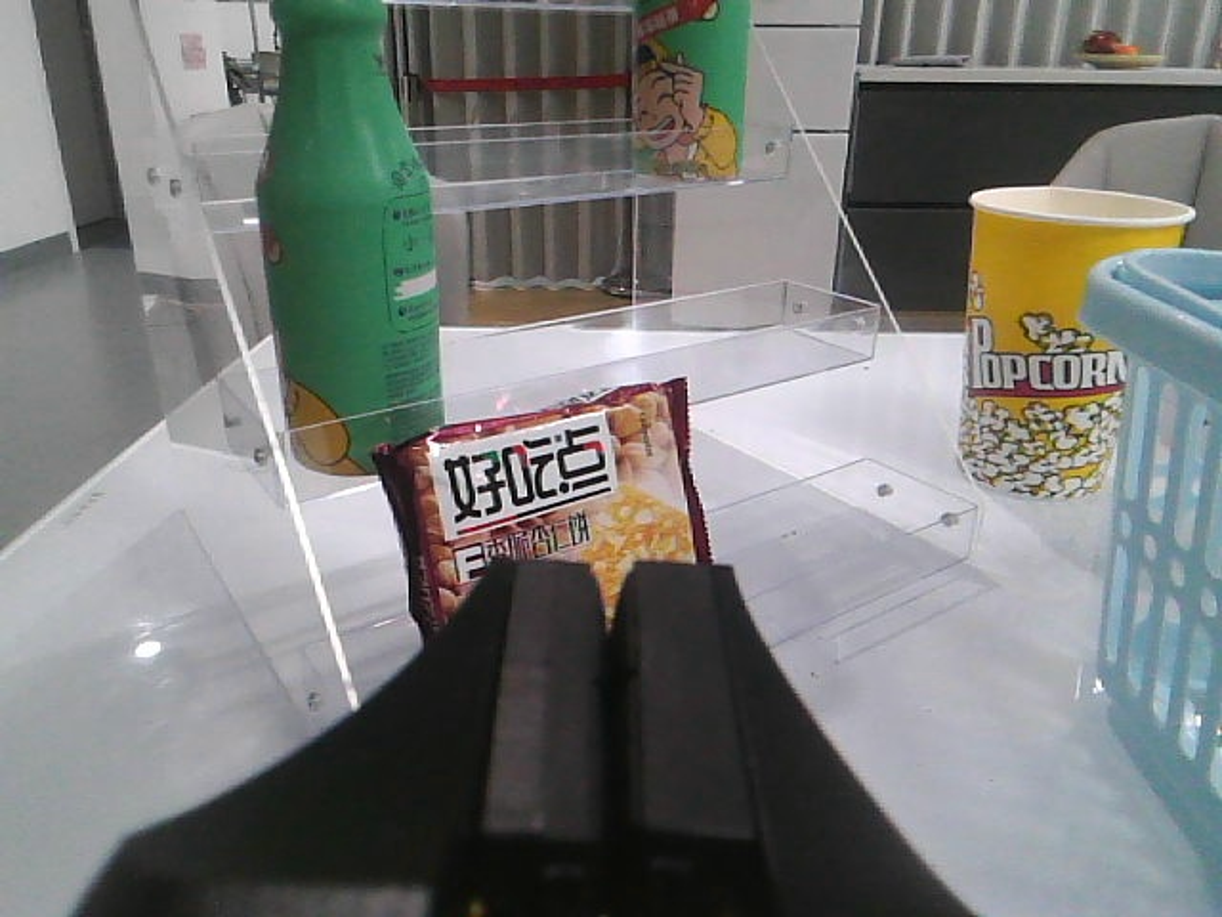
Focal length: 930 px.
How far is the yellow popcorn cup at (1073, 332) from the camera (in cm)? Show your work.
Actual size ≈ 19.6 cm
Edge pixels: (1063, 498), (1083, 190)
Size in pixels = √((1083 - 1063)² + (498 - 190)²) = 309 px
Distance from the camera = focal length × actual size / size in pixels = 930 × 19.6 / 309 = 59.0 cm
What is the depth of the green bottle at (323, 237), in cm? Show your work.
Actual size ≈ 6.4 cm
Edge pixels: (262, 241), (434, 231)
Size in pixels = √((434 - 262)² + (241 - 231)²) = 172 px
Distance from the camera = focal length × actual size / size in pixels = 930 × 6.4 / 172 = 34.6 cm
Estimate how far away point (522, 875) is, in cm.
7.0
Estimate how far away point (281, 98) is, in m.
0.346
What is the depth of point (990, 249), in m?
0.559
